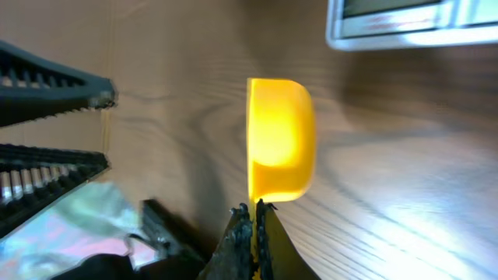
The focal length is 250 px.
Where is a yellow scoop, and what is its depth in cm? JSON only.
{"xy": [281, 113], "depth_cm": 10.6}
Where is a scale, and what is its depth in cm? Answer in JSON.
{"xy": [370, 24], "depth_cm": 16.8}
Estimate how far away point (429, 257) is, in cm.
15.7
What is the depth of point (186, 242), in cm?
35.6
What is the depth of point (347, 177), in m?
0.197
